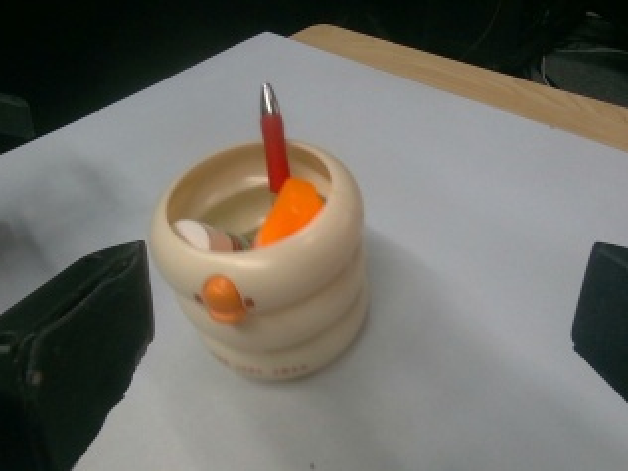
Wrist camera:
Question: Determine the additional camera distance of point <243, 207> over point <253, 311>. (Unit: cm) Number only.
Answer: 7.3

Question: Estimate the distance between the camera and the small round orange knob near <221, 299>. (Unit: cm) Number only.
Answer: 17.2

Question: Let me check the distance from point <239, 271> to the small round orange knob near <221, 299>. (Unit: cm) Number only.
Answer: 1.4

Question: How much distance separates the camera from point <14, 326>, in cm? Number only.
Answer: 6.0

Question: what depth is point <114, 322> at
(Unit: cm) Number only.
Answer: 7.3

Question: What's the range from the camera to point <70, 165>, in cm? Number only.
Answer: 42.0

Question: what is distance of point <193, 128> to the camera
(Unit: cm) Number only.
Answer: 43.9

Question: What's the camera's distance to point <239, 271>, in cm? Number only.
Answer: 17.0

